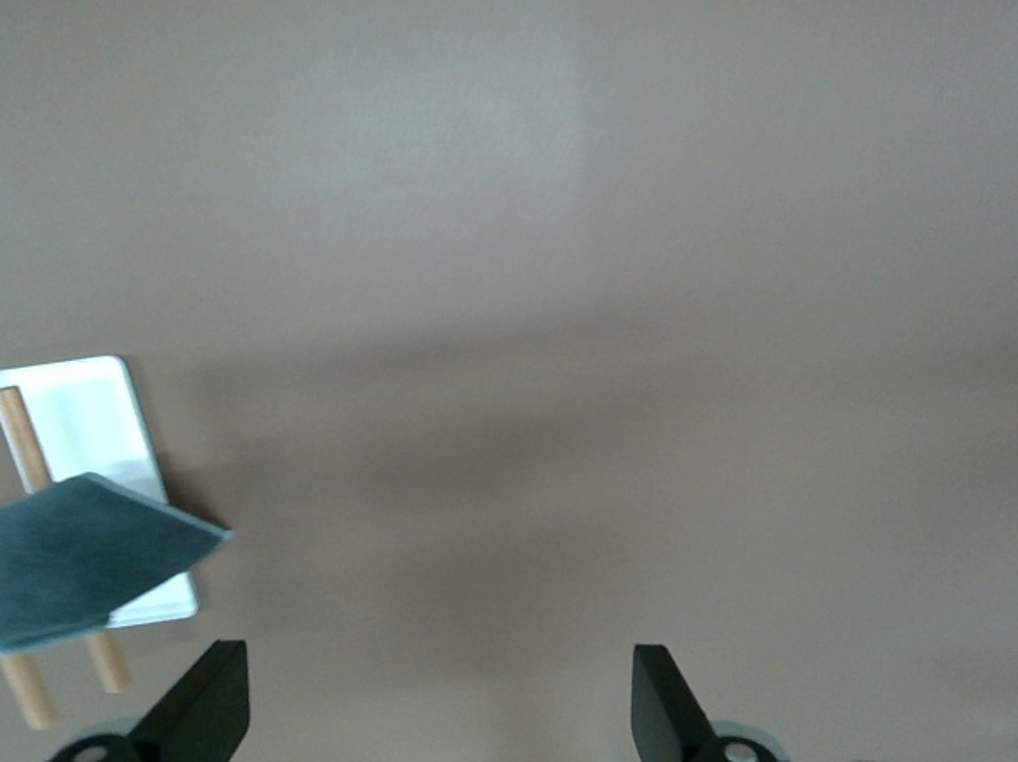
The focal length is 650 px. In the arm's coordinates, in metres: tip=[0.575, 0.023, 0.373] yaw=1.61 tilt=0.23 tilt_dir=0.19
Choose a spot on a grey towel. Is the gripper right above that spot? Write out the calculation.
Grey towel: at (37, 569)
Spot straight below the gripper: (454, 340)
Offset right in the image ≈ -0.299 m
Offset up in the image ≈ -0.133 m
Image right, in the arm's axes = (cos(yaw), sin(yaw)) = (cos(1.61), sin(1.61)) = (-0.039, 0.999)
Image up, in the arm's axes = (-sin(yaw), cos(yaw)) = (-0.999, -0.039)
Move = offset right · image right + offset up · image up = -0.299 · (-0.039, 0.999) + (-0.133) · (-0.999, -0.039) = (0.145, -0.294) m
Target = tip + move = (0.575, 0.023) + (0.145, -0.294) = (0.720, -0.271) m
Distance to move = √(0.145² + (-0.294)²) = 0.328 m
Lined up (within 0.02 m)? 0.328 ≥ 0.02, so no
